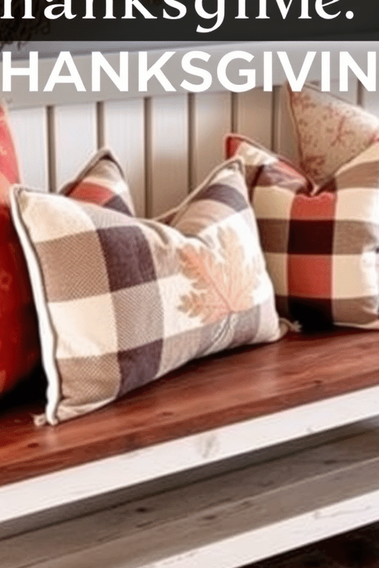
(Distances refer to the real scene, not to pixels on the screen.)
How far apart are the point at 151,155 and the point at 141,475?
76cm

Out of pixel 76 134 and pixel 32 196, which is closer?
pixel 32 196

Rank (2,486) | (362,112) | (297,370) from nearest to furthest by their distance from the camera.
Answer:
(2,486), (297,370), (362,112)

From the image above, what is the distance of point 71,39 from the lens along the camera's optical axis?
7.78ft

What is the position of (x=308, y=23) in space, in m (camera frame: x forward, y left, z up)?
(2.65, -0.25, 0.54)

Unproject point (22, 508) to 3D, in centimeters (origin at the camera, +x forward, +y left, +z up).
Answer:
(188, 24, -33)

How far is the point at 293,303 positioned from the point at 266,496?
14.1 inches

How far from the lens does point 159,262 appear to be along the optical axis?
2.04m

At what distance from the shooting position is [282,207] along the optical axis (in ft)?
7.77

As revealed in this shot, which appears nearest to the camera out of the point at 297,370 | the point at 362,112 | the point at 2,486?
the point at 2,486

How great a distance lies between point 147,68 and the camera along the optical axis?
2.44m

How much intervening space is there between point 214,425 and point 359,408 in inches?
12.5

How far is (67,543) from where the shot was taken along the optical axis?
2.21 m

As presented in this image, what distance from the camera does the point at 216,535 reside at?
222 cm

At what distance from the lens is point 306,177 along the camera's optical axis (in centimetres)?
251

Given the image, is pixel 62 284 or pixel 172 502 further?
pixel 172 502

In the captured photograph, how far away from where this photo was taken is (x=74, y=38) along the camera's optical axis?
2373mm

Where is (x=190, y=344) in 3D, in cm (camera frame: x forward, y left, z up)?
(211, 0, -10)

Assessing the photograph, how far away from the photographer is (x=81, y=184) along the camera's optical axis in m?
2.16

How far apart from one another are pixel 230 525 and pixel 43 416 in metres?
0.45

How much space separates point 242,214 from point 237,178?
10 centimetres

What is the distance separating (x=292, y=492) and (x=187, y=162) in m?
0.68

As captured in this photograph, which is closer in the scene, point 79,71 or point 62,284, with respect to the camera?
point 62,284
